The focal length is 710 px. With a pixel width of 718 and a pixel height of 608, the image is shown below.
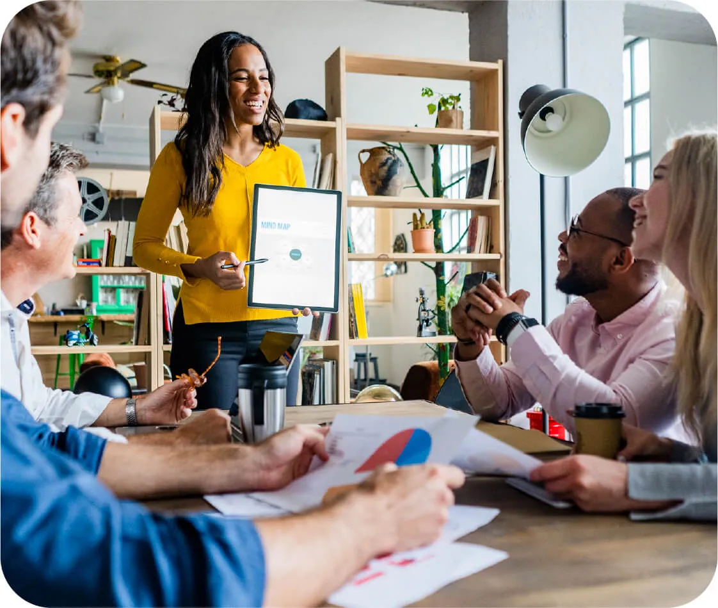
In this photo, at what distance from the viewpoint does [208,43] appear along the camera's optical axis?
2.29 m

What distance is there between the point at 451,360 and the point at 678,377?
10.6ft

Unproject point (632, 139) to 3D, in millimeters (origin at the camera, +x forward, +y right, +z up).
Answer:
(5801, 2246, 1345)

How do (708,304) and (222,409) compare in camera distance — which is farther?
(222,409)

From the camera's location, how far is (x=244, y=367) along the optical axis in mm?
1148

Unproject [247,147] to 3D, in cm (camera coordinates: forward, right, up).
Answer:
(235, -37, 52)

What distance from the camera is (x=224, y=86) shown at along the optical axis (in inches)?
89.4

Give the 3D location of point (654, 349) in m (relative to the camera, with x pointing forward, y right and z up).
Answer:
(1.45, 0.61, -0.09)

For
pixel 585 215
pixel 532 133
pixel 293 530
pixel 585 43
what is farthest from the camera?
pixel 585 43

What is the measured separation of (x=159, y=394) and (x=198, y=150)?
963 millimetres

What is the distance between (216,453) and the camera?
1031mm

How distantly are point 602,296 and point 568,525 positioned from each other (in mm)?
965

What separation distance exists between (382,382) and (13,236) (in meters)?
8.89

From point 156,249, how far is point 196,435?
44.7 inches

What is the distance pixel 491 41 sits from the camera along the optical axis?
158 inches

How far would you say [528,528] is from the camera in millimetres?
852

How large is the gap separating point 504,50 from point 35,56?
3515mm

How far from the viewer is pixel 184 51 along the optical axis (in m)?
6.23

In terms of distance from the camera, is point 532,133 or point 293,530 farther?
point 532,133

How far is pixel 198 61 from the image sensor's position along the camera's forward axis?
229 cm

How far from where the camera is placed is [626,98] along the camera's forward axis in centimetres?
588

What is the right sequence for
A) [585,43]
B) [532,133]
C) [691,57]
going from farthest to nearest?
[691,57] → [585,43] → [532,133]

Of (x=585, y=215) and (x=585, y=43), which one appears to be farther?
(x=585, y=43)
